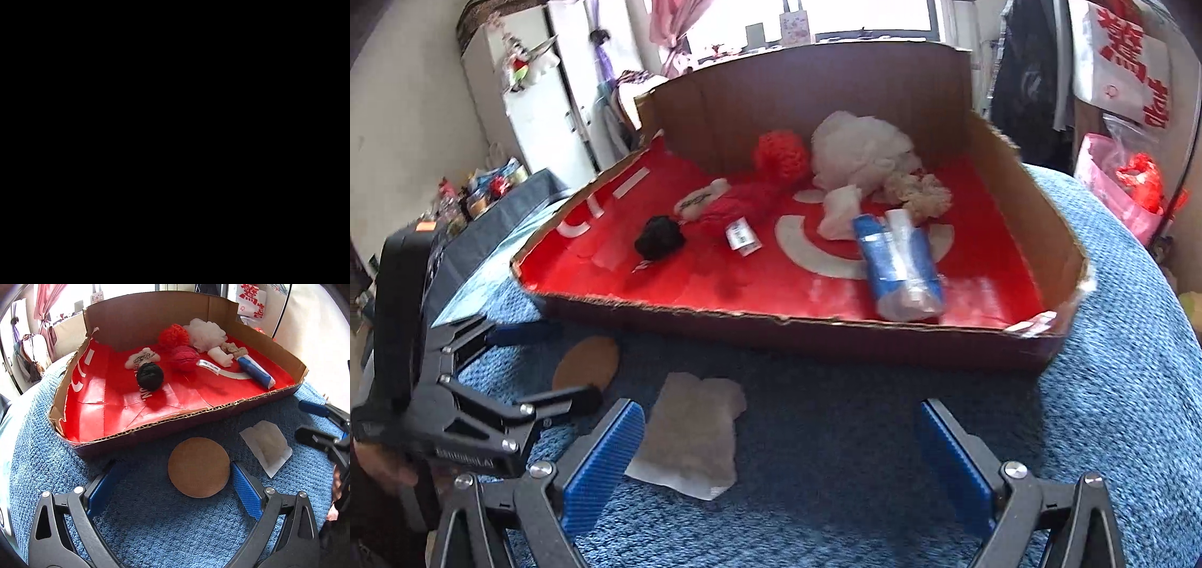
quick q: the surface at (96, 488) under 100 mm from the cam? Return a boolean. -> True
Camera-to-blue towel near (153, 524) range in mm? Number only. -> 82
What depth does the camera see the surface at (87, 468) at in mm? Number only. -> 104
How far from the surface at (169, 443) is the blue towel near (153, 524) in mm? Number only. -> 74
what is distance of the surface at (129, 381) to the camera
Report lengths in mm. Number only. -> 182
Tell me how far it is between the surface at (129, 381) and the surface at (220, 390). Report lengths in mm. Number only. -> 128
